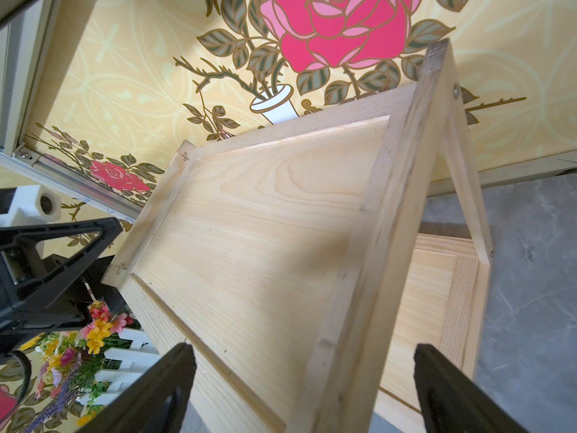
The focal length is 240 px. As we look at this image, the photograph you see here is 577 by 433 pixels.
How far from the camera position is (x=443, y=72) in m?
0.105

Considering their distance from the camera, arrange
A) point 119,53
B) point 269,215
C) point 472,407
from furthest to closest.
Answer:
point 119,53
point 269,215
point 472,407

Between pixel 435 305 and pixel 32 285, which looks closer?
pixel 32 285

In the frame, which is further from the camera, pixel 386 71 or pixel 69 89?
pixel 69 89

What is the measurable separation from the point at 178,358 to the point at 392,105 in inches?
5.71

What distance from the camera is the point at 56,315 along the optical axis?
22.3cm

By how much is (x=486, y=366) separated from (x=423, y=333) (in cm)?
5.4

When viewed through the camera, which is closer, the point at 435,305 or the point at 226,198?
the point at 226,198

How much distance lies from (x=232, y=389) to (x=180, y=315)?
0.084m

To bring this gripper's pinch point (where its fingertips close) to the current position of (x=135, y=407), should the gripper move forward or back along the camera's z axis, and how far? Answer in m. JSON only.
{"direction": "back", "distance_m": 0.026}

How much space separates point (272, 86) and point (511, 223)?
299 millimetres

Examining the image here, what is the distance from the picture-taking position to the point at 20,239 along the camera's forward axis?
206 mm

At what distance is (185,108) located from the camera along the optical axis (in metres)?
0.346

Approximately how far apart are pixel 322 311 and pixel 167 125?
38.1cm

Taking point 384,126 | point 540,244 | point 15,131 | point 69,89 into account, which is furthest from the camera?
point 15,131

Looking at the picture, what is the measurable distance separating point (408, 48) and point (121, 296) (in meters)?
0.395

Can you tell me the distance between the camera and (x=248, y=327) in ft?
0.433

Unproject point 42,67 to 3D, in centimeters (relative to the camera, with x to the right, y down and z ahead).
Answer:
(-32.5, -18.4, 33.9)

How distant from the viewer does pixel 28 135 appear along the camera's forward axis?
0.487m

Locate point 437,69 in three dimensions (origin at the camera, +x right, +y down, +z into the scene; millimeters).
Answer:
(66, -60, 105)

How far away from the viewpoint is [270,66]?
267mm

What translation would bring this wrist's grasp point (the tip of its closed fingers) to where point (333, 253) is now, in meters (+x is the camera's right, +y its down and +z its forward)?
(0.018, -0.034, 0.025)

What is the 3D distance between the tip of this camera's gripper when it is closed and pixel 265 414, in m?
0.030

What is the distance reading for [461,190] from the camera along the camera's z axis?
15.5cm

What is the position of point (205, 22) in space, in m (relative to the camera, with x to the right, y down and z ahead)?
(-0.081, -0.179, 0.246)

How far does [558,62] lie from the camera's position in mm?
198

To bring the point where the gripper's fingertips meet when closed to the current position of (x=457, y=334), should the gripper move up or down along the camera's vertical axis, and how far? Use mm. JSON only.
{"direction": "down", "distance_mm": 51}
